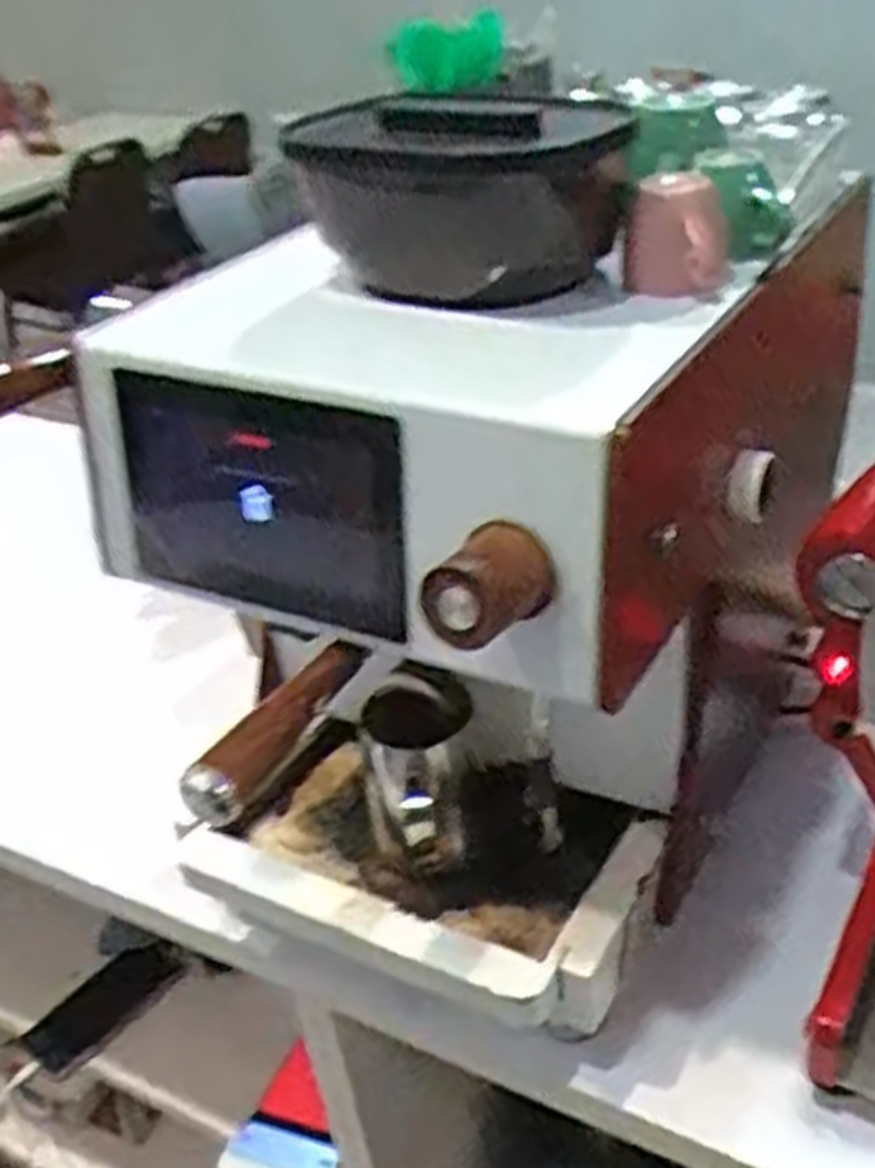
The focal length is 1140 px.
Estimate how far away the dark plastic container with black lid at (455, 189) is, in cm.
69.7
